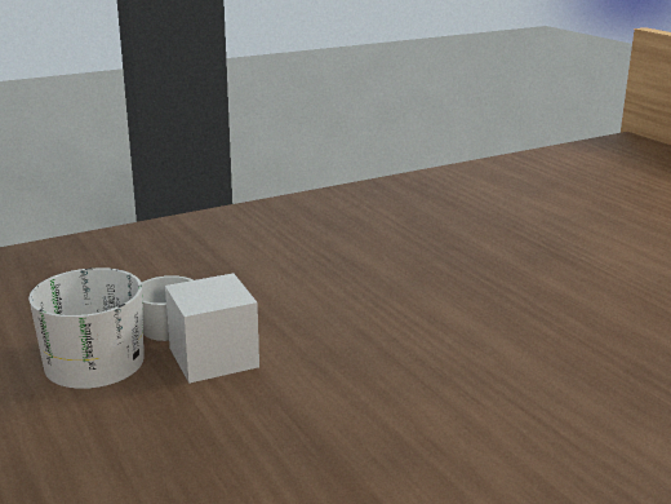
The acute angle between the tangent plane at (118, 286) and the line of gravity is 3 deg.
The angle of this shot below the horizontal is 24 deg.
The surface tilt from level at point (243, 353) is 90 deg.
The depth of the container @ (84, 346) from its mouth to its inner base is 5 cm.
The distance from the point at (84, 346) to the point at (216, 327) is 9 cm.
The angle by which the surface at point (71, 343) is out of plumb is 3 deg.
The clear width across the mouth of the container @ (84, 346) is 7 cm.
